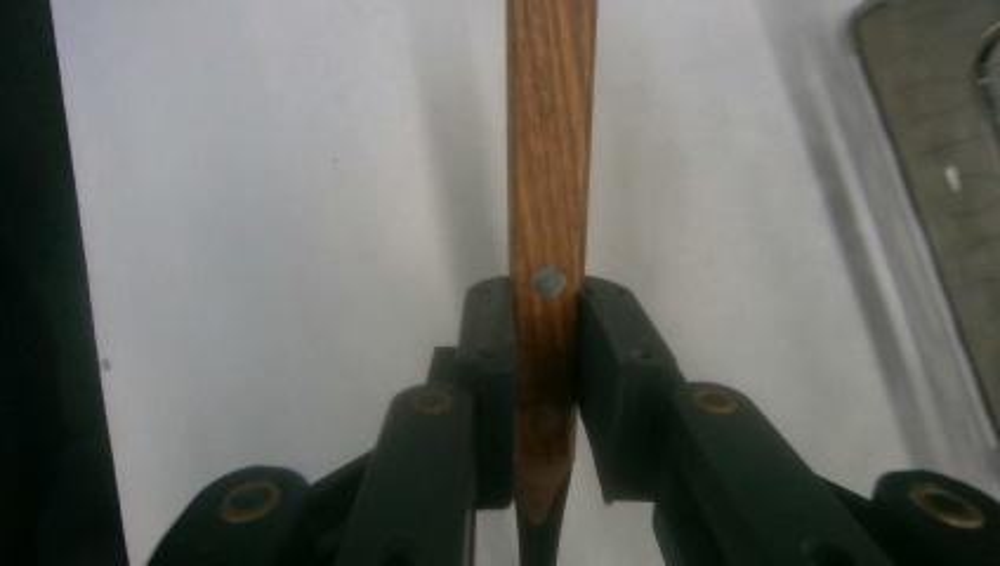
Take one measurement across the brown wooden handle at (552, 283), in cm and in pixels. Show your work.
True size ≈ 1.2 cm
Opposite edges: (512, 283), (581, 283)
Apparent size = 581 − 512 = 69 px
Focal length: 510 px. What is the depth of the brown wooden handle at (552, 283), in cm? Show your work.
Depth = focal length × true size ÷ apparent size = 510 × 1.2 ÷ 69 = 8.9 cm
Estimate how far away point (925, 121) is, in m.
0.14
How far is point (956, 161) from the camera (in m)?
0.13
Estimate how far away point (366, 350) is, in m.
0.14
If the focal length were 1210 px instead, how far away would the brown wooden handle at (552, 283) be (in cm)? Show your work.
Depth = focal length × true size ÷ apparent size = 1210 × 1.2 ÷ 69 = 21.0 cm
